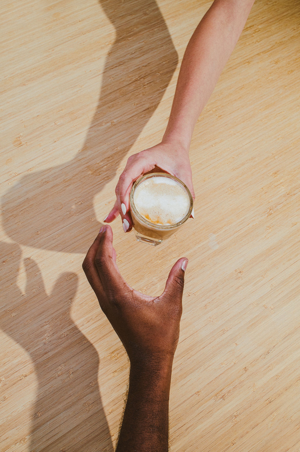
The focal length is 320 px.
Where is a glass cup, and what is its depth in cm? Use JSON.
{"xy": [150, 228], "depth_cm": 39.7}
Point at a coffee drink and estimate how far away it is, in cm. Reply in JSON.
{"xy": [158, 207], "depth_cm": 41.1}
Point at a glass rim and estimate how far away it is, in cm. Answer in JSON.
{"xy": [153, 223], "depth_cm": 39.0}
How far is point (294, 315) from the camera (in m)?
0.486
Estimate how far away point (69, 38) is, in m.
0.579
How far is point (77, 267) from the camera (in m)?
0.473
